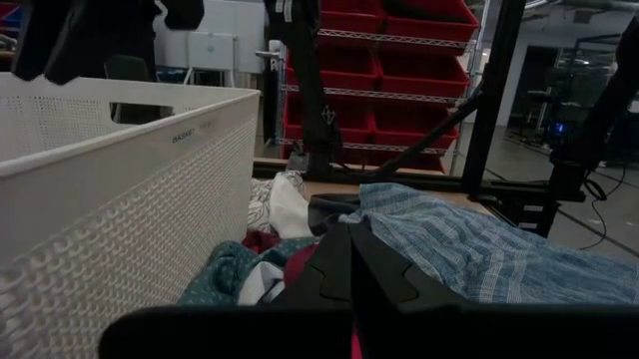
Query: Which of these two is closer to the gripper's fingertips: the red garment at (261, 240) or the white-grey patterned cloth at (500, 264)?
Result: white-grey patterned cloth
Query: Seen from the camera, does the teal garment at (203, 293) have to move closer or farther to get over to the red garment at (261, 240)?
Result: farther
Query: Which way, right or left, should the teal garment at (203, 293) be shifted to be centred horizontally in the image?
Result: right
